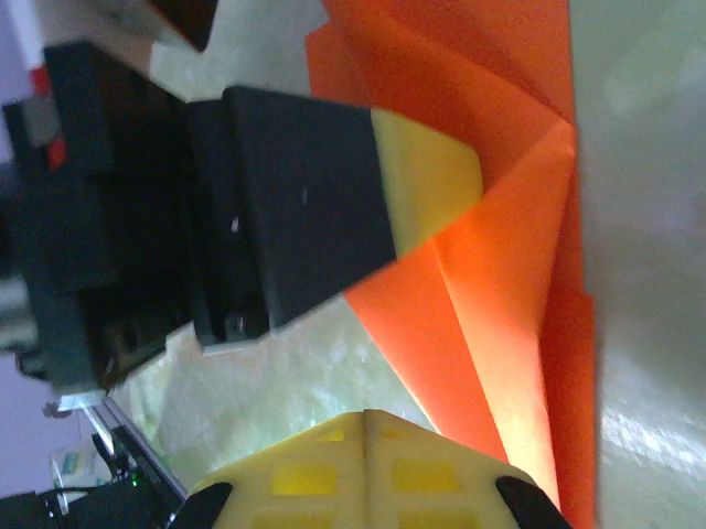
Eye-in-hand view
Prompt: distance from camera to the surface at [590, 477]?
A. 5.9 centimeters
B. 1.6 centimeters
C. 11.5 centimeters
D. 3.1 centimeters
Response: C

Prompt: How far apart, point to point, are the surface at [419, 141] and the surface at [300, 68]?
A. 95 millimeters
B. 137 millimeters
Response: A

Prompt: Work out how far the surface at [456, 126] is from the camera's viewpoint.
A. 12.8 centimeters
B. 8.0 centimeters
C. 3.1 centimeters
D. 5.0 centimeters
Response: A

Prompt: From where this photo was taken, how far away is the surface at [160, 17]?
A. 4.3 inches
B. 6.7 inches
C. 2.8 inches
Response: A

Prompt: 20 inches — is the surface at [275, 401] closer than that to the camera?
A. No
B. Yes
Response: B

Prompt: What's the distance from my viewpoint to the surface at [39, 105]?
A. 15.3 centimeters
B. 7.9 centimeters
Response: B

